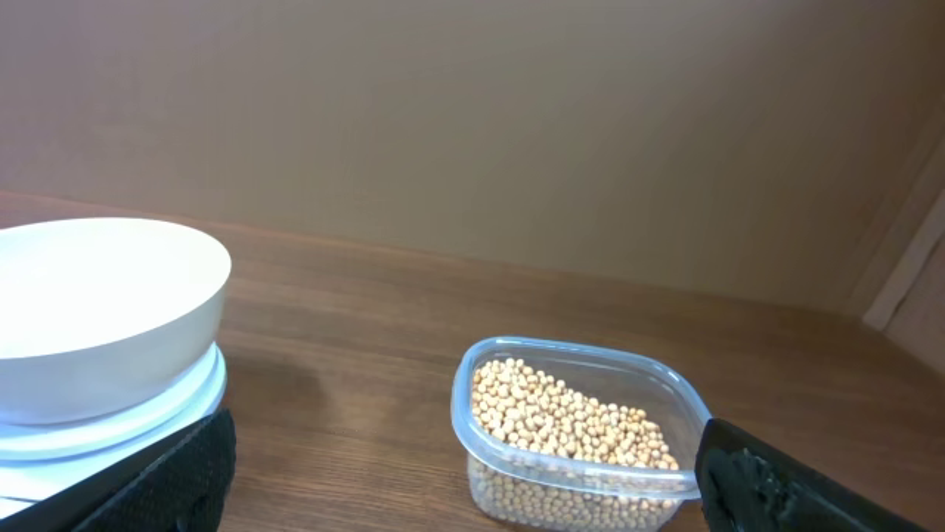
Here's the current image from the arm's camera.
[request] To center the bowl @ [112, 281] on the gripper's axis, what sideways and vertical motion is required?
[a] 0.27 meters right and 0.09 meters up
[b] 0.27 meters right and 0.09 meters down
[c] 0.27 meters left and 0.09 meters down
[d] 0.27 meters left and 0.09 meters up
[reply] c
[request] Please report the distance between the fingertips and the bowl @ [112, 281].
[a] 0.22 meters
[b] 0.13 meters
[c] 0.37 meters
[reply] c
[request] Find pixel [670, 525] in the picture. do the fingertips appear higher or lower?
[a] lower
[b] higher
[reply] b
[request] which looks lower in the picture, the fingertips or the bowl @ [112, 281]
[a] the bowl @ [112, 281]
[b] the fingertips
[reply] b
